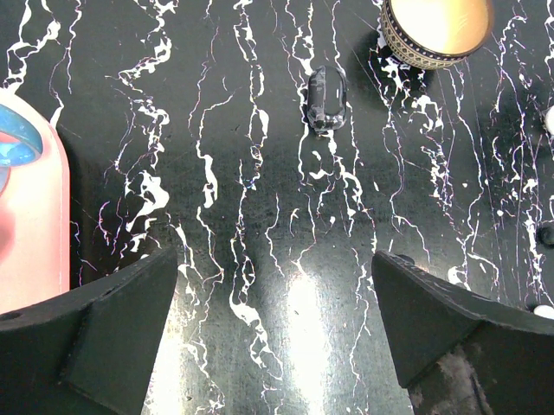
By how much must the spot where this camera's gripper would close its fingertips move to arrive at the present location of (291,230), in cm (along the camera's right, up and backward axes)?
(1.5, 0.0, -17.9)

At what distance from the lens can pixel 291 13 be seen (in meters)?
0.370

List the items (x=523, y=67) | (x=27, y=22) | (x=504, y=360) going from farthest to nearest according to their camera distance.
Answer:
1. (x=523, y=67)
2. (x=27, y=22)
3. (x=504, y=360)

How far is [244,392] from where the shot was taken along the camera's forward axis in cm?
29.8

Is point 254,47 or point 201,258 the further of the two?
point 254,47

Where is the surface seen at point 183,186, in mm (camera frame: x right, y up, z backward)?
(-90, 23, -321)

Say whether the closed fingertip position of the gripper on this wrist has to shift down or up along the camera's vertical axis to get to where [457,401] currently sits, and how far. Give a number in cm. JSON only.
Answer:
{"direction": "down", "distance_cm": 2.7}

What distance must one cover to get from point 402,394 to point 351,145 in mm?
248

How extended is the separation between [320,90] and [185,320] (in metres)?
0.252

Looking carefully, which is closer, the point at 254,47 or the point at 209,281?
the point at 209,281

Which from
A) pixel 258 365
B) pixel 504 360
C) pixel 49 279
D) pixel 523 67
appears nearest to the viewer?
pixel 504 360

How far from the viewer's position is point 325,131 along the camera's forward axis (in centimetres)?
35.1

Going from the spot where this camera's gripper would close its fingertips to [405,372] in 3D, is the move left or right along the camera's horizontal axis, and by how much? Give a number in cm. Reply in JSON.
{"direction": "right", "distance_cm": 4.4}

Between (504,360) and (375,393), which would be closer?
(504,360)

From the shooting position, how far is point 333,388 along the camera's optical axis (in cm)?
30.9

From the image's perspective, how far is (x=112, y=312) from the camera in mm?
91

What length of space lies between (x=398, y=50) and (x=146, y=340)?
1.145 feet

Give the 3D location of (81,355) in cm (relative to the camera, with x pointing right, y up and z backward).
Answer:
(-4.5, -3.3, -7.6)

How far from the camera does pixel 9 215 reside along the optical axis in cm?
26.6

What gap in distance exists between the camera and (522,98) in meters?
0.394

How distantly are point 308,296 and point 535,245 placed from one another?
10.15 inches

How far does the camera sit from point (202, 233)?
1.037ft

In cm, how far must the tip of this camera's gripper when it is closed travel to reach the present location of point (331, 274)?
19.0

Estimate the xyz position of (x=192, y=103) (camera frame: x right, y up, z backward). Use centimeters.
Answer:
(-8.6, 10.7, -33.7)

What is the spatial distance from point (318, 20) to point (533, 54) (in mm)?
269

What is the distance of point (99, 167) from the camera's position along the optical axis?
0.313m

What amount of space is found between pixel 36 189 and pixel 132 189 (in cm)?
7.3
